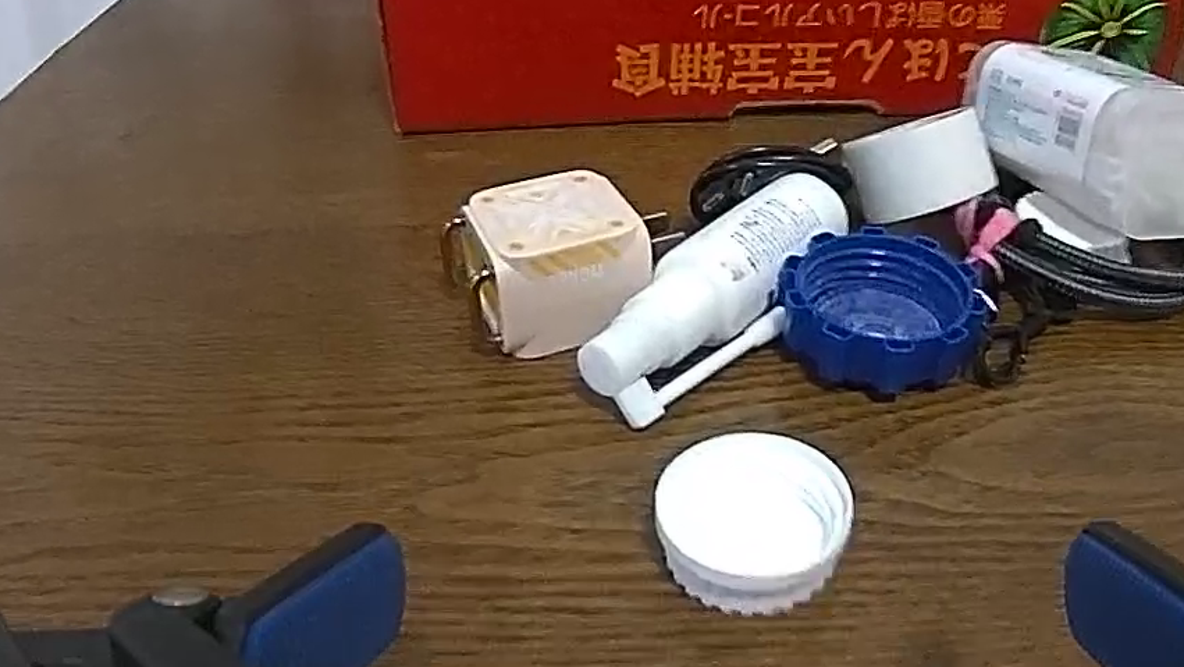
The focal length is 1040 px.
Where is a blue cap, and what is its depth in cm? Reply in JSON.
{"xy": [877, 309], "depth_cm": 27.4}
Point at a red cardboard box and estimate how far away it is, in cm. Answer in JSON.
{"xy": [786, 45], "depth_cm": 38.7}
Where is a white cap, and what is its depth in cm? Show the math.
Pixel: (754, 525)
Edges: (653, 524), (853, 524)
Span in pixels = 853 − 653 = 200 px
True span ≈ 4.1 cm
Depth = focal length × true span / span in pixels = 1040 × 4.1 / 200 = 21.3 cm
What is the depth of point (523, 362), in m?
0.273
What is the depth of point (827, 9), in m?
0.381
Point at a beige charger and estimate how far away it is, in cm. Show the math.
Pixel: (550, 261)
Edges: (461, 286), (652, 239)
Span in pixels = √((652 − 461)² + (286 − 239)²) = 197 px
True span ≈ 5.1 cm
Depth = focal length × true span / span in pixels = 1040 × 5.1 / 197 = 26.9 cm
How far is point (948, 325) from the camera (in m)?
0.267
